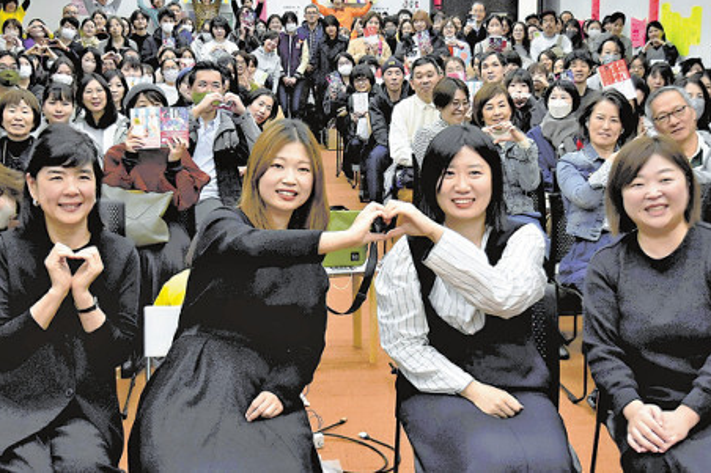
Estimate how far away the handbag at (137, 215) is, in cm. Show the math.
Endpoints: (102, 199), (172, 199)
Real span: about 31.9 cm
Span in pixels = 172 - 102 = 70 px
Focal length: about 840 px
Distance = focal length * real span / span in pixels = 840 * 31.9 / 70 = 382.8 cm
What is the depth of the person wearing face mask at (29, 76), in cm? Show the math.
Endpoints: (20, 53), (39, 100)
Real span: about 43.9 cm
Span in pixels = sqrt((39 - 20)^2 + (100 - 53)^2) = 51 px
Distance = focal length * real span / span in pixels = 840 * 43.9 / 51 = 723.1 cm
